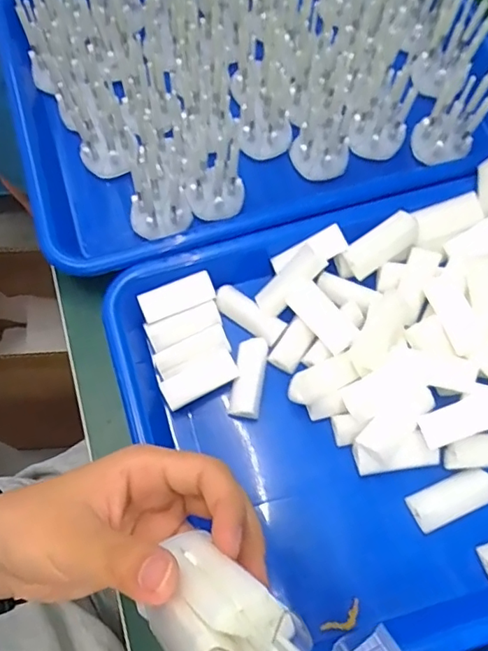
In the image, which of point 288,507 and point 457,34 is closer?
point 288,507

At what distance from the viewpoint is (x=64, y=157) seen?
39.8 cm

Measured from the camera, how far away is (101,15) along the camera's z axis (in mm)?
408

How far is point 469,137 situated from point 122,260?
0.239 m

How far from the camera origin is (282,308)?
337 mm

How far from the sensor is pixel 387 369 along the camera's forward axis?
300mm

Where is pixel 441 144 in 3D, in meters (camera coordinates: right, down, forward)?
(0.129, -0.117, 0.373)

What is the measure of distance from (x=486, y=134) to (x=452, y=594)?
289 mm

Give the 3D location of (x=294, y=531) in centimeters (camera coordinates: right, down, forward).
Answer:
(3.0, 12.2, 31.3)

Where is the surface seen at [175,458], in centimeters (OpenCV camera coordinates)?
(-3.0, 5.8, 23.1)

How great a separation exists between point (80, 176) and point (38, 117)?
0.066 metres

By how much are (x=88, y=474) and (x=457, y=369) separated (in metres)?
0.200

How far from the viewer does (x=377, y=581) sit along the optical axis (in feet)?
0.971

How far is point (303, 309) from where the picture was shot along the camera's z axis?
333 mm

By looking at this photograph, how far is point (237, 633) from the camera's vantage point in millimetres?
167

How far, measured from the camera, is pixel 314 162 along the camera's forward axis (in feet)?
1.243

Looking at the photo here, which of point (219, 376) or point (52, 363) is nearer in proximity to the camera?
point (219, 376)

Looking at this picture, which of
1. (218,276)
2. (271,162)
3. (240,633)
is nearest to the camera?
(240,633)

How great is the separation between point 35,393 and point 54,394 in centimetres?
2.5

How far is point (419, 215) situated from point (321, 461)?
0.538 ft

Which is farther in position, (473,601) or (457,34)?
(457,34)

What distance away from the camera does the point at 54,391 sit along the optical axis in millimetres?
697

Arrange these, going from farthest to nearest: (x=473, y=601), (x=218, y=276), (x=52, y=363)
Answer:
(x=52, y=363) → (x=218, y=276) → (x=473, y=601)
